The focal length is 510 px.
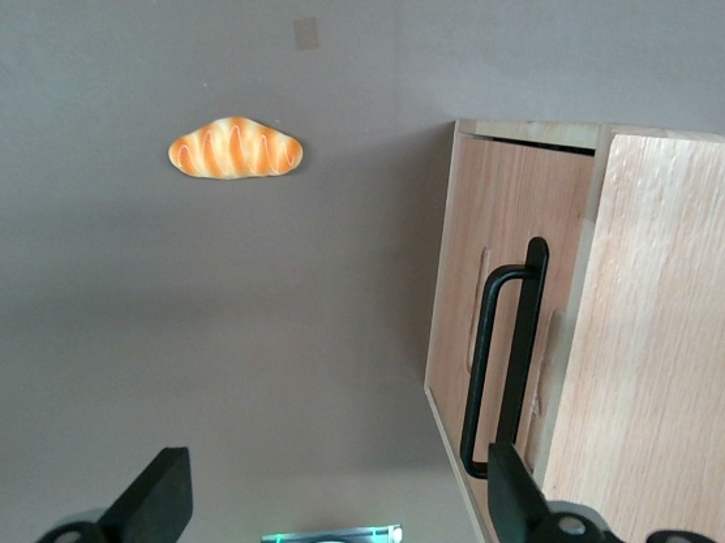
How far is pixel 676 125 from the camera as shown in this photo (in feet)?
1.90

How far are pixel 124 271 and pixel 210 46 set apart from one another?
0.876 feet

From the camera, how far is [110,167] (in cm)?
54.8

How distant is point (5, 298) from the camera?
582 mm

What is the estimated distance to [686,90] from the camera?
0.57m

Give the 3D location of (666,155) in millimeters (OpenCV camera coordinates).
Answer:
(156, -59, 253)

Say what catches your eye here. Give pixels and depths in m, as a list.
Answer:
- croissant (236, 149): 0.518 m
- cabinet (683, 379): 0.294 m

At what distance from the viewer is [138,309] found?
597 millimetres

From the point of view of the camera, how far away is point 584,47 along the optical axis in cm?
54.7

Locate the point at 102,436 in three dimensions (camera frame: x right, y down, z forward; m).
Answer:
(-0.327, 0.208, 0.642)

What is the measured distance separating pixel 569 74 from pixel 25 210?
616 mm

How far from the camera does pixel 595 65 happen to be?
55.3cm

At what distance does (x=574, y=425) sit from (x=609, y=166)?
0.15 m

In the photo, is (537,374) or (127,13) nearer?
(537,374)

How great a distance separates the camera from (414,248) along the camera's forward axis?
0.60m

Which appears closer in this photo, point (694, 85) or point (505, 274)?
point (505, 274)

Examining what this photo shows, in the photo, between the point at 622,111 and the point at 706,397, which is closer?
the point at 706,397

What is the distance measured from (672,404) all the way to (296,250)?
0.41 m
